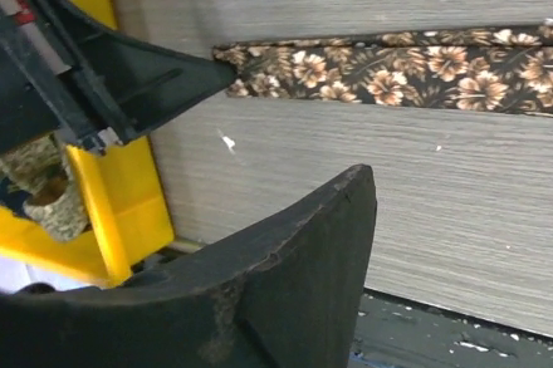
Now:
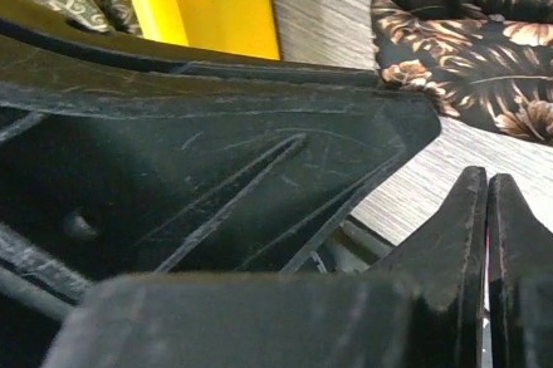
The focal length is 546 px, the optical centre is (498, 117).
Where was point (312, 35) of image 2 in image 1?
hidden
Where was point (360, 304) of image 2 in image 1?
on the gripper
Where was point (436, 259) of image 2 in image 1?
on the gripper
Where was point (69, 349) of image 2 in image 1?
on the gripper
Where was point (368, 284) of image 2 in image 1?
on the gripper
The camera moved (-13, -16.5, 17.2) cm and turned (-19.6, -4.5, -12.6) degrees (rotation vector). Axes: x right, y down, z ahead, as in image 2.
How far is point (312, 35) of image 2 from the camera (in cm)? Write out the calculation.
Match in image 1: hidden, so can't triangulate
Estimated depth ≈ 25.6 cm
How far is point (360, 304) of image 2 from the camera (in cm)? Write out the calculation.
Match in image 1: it moves with the camera, so can't triangulate
Estimated depth ≈ 3.3 cm
